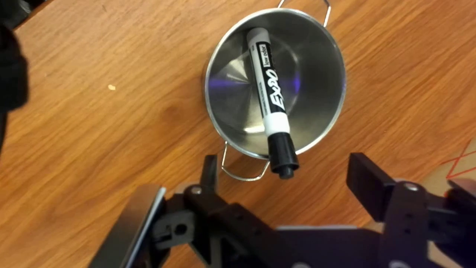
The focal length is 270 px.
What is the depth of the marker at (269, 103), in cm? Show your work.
Real size ~ 1.6 cm
Endpoints: (260, 106), (283, 100)
Size in pixels = sqrt((283 - 260)**2 + (106 - 100)**2) = 24 px
Depth = focal length * real size / size in pixels = 270 * 1.6 / 24 = 18.0 cm
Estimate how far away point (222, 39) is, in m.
0.160
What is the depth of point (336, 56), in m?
0.173
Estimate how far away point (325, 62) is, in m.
0.187
